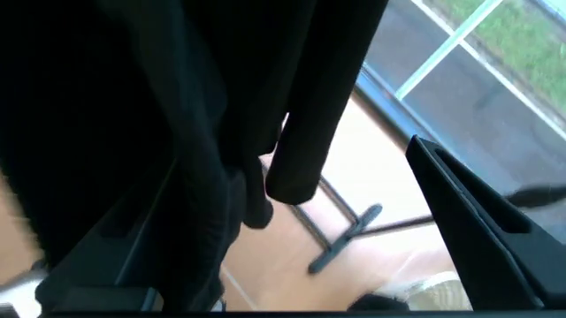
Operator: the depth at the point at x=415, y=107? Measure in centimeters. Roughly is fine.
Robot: Close to 115 centimeters.
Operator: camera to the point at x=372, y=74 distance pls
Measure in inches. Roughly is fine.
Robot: It's roughly 47 inches from the lens.
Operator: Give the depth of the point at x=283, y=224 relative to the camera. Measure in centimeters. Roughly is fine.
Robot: Depth: 111 centimeters.
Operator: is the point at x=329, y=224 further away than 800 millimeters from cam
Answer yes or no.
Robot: yes
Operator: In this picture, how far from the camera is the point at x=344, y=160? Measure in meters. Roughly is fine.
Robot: That's 1.16 meters.
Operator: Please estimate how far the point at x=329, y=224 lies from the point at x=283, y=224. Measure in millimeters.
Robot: The distance is about 178 millimeters.
